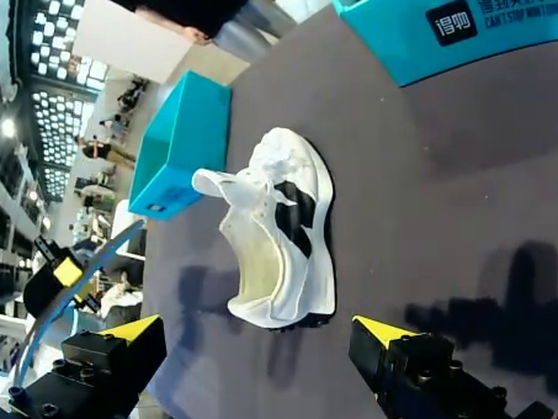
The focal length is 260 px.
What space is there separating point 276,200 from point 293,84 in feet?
0.939

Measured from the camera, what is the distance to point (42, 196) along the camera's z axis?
536.5 centimetres

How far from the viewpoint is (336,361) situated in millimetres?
276

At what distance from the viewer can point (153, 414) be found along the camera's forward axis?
235.4cm

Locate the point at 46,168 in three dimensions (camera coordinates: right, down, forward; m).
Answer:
(-6.952, -1.420, 5.390)

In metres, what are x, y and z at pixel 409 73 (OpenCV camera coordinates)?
(0.168, -0.175, 0.267)

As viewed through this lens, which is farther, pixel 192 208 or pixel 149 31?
pixel 149 31

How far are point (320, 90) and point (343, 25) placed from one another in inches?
6.49

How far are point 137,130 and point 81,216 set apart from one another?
2.638 metres

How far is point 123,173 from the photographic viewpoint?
5.240 metres

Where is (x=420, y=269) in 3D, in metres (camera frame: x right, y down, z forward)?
(0.150, 0.060, 0.239)

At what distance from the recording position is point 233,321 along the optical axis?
43.8 centimetres

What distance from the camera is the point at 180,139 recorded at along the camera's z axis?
0.510 meters

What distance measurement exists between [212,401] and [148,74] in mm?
6411

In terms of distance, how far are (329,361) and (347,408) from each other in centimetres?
7.0

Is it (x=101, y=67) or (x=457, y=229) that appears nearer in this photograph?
(x=457, y=229)

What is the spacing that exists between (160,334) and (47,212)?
8.645 metres

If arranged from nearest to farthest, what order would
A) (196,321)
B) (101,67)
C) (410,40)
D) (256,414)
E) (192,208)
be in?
(410,40) < (256,414) < (196,321) < (192,208) < (101,67)

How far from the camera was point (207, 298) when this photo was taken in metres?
0.516

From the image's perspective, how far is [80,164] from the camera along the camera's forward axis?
220.92 inches

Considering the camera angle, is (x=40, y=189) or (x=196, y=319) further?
(x=40, y=189)

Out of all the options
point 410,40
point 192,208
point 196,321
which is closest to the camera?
point 410,40

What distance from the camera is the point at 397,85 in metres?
0.301
